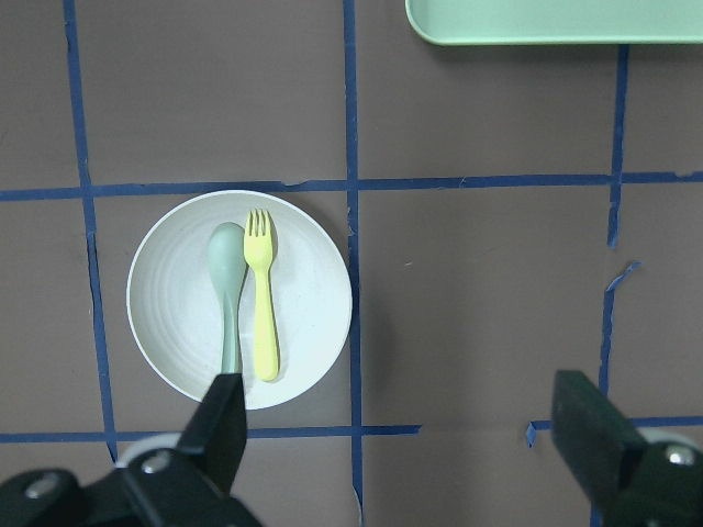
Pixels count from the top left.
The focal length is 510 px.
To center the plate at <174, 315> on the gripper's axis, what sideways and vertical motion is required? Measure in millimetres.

Move 190 millimetres left and 76 millimetres down.

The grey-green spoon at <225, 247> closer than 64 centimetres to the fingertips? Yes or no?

Yes.

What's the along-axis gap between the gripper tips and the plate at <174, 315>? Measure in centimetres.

Around 30.2 centimetres to go.

